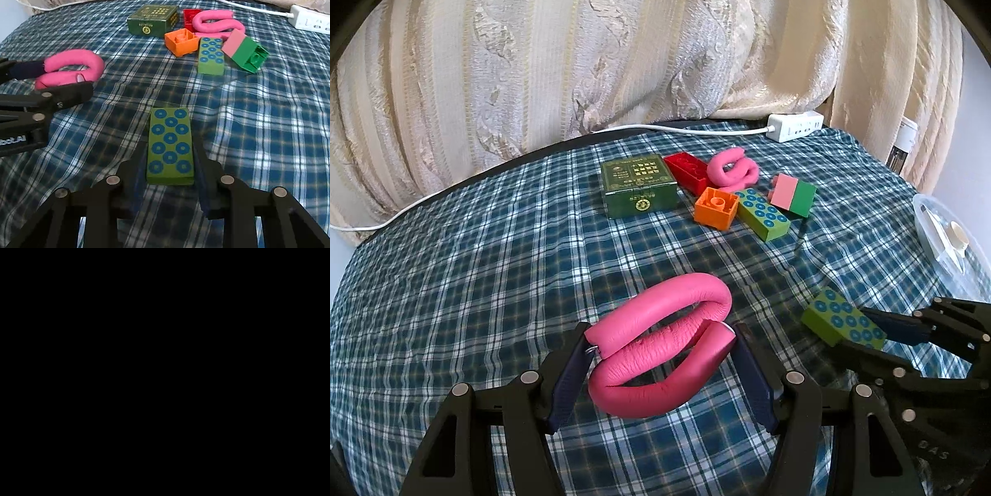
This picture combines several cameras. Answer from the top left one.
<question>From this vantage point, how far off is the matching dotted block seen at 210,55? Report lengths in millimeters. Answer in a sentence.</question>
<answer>Relative to the camera, the matching dotted block seen at 210,55 sits at a depth of 195 millimeters.</answer>
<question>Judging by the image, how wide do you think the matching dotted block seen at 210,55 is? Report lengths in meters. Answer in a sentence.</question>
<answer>The breadth of the matching dotted block seen at 210,55 is about 0.030 meters.</answer>
